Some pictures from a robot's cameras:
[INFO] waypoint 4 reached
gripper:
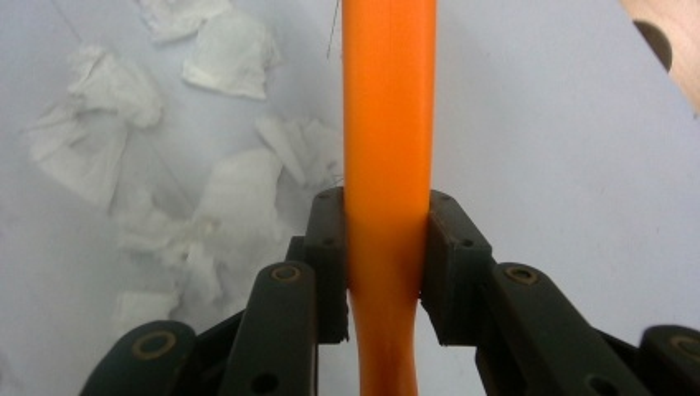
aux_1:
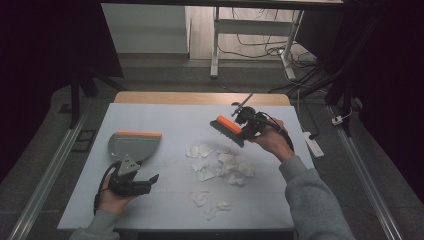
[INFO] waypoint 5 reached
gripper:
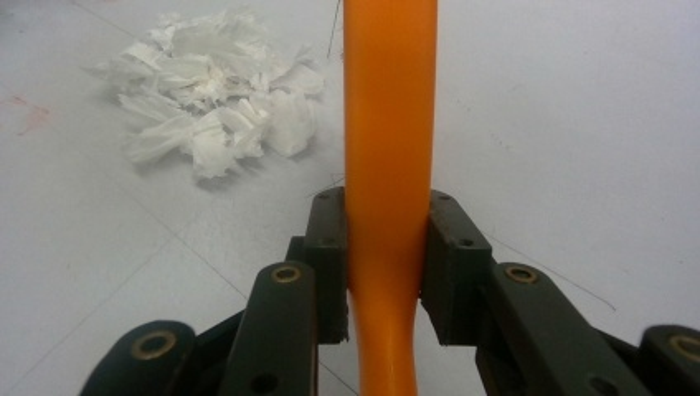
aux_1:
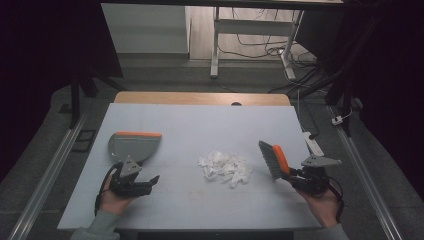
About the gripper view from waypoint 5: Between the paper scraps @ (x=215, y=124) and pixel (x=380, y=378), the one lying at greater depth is the paper scraps @ (x=215, y=124).
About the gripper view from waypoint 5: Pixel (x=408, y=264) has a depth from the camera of 9 cm.
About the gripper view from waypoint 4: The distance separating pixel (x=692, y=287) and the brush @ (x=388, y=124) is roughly 26 cm.
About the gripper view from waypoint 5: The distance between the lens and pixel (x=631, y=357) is 6 cm.
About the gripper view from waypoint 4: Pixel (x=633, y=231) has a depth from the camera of 22 cm.
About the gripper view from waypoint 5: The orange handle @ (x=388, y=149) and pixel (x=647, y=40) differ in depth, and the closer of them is the orange handle @ (x=388, y=149).
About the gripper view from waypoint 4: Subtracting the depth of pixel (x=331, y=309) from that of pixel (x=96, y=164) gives 11 cm.
